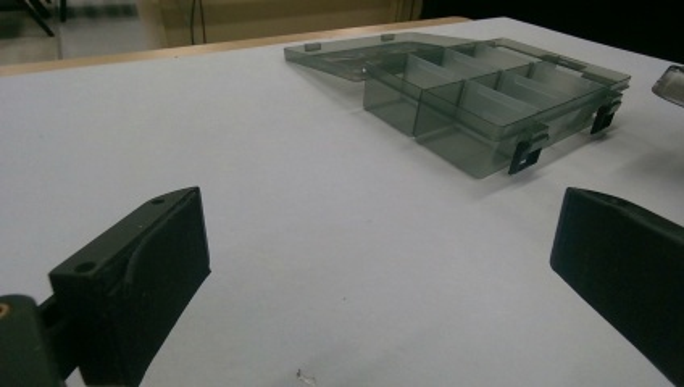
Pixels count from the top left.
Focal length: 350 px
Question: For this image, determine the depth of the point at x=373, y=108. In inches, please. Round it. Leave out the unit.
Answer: 12

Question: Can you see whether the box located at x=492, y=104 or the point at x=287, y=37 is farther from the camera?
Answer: point at x=287, y=37

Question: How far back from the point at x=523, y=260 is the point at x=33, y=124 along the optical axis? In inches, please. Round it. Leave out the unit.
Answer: 3

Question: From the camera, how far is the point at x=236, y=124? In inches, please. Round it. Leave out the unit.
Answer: 11

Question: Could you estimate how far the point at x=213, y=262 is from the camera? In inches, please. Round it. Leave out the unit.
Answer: 7

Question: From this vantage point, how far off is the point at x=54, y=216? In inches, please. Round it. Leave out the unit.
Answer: 7

